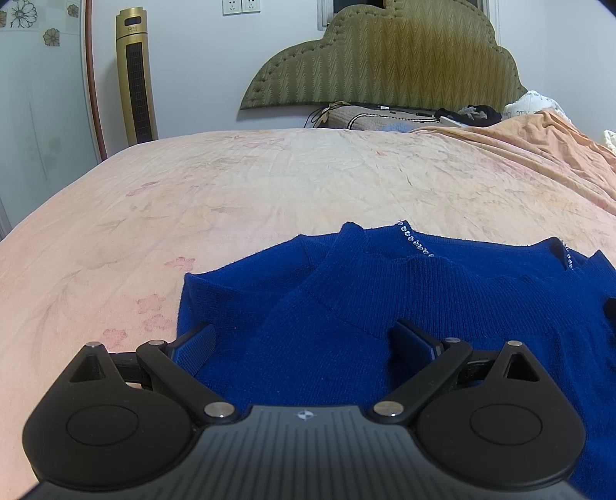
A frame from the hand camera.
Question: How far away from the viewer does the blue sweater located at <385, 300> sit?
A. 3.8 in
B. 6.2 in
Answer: B

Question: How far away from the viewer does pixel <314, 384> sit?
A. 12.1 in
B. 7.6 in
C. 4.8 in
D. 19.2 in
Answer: C

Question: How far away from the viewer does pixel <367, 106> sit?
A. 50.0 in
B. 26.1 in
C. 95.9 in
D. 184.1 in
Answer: A

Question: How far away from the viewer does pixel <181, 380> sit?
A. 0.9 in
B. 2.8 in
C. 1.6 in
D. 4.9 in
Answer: B

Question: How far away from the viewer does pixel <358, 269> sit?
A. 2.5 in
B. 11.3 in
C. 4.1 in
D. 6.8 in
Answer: D

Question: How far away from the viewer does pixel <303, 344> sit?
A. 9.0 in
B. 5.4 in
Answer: B

